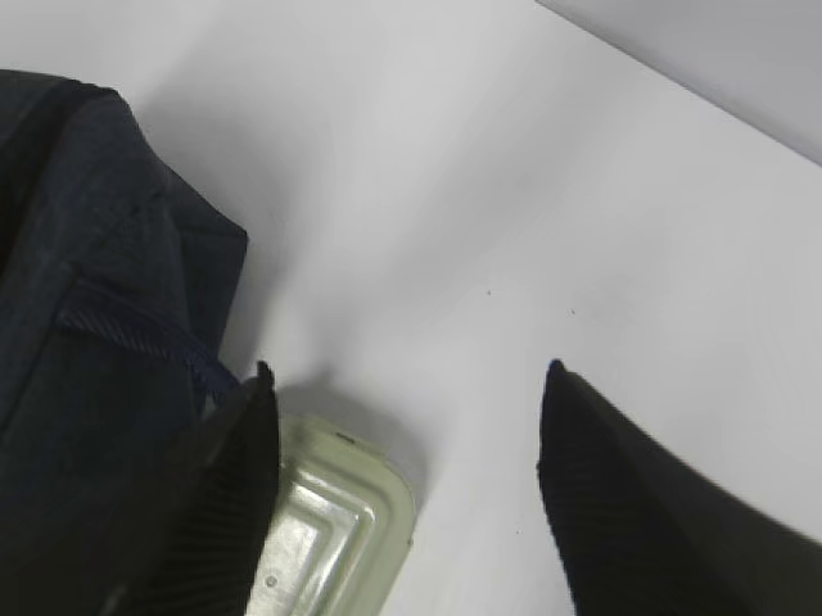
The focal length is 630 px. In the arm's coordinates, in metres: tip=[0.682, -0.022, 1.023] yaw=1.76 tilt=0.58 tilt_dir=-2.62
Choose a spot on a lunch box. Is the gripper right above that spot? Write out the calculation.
Lunch box: at (337, 515)
Going straight down, the gripper lands at: (486, 377)
Error right in the image ≈ -0.065 m
Error up in the image ≈ -0.059 m
Image right, in the arm's axes = (cos(yaw), sin(yaw)) = (cos(1.76), sin(1.76)) = (-0.188, 0.982)
Image up, in the arm's axes = (-sin(yaw), cos(yaw)) = (-0.982, -0.188)
Move = error right · image right + error up · image up = -0.065 · (-0.188, 0.982) + (-0.059) · (-0.982, -0.188) = (0.070, -0.053) m
Goal = tip + move = (0.682, -0.022) + (0.070, -0.053) = (0.752, -0.075) m
Length of the move = √(0.070² + (-0.053)²) = 0.088 m
Lined up (within 0.02 m)? 0.088 ≥ 0.02, so no
